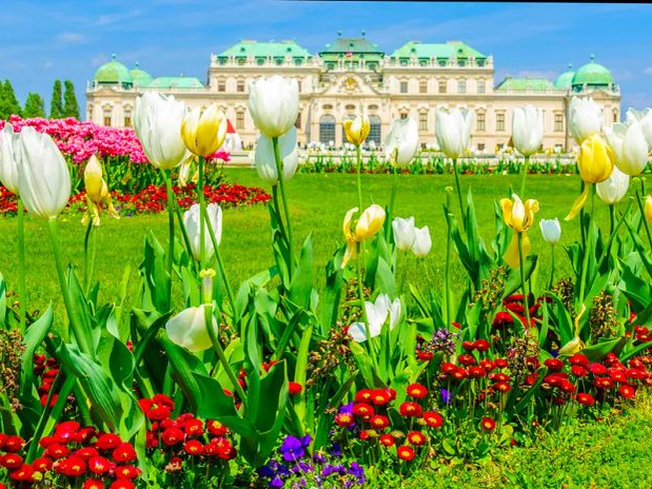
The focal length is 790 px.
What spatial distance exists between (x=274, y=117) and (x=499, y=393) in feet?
3.47

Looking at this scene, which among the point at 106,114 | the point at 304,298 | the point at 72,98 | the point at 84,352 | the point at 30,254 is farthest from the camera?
the point at 106,114

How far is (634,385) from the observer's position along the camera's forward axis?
261cm

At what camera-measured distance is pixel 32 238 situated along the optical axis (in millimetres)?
6729

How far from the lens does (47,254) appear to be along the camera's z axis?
592 cm

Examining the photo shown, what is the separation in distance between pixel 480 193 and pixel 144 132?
430 inches

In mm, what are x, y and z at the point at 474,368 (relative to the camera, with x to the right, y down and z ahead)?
(431, 359, 2299)

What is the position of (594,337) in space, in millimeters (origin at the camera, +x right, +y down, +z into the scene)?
(913, 317, 2682)

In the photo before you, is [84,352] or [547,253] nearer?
[84,352]

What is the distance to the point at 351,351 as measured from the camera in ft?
7.10

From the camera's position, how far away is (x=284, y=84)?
2.05 m

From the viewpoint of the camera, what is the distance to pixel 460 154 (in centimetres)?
259

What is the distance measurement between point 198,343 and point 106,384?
14.3 inches

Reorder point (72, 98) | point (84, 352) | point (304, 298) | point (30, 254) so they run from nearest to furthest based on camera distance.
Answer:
point (84, 352)
point (304, 298)
point (30, 254)
point (72, 98)

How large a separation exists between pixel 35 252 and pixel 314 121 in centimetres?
5049

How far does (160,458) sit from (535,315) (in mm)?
1668

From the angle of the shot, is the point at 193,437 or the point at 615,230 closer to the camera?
the point at 193,437

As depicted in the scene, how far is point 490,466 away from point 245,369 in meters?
0.73

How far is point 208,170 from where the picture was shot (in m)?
11.3

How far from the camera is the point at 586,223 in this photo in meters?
2.80

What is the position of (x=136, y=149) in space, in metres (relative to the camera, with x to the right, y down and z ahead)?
(-2.40, -1.20, 10.09)

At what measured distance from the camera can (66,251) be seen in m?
6.16

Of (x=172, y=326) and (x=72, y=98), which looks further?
(x=72, y=98)
